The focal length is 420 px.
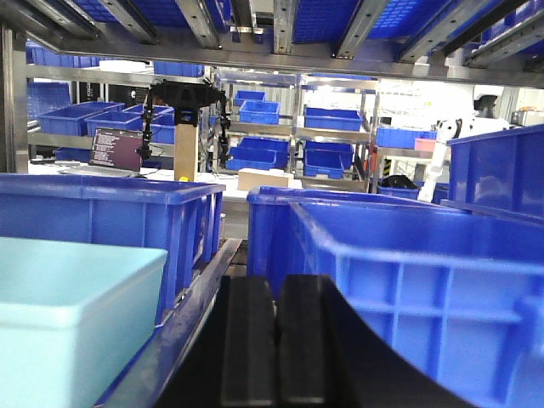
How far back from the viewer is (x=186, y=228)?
616mm

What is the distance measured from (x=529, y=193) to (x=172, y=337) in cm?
53.4

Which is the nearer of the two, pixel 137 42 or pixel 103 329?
pixel 103 329

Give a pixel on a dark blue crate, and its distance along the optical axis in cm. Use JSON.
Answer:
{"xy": [424, 297], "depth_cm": 23.8}

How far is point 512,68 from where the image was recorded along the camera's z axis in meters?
1.02

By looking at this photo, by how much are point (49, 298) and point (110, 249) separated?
0.09 metres

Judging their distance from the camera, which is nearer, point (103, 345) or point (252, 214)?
point (103, 345)

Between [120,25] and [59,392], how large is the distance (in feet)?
3.05

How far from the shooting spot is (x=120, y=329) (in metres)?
0.38

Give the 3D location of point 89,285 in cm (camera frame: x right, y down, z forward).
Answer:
(-21.5, 10.9, 49.7)

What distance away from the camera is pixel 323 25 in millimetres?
891

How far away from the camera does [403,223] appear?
2.114 ft

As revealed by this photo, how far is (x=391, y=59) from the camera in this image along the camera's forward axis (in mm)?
1012

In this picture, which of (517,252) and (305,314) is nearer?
(305,314)

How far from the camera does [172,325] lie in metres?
0.49

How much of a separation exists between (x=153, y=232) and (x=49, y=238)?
0.12 meters

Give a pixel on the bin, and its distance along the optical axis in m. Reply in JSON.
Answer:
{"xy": [72, 320], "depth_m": 0.284}

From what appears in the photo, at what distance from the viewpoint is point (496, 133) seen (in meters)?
0.75

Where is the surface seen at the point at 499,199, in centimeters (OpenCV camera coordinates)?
(36.9, 1.1, 69.1)
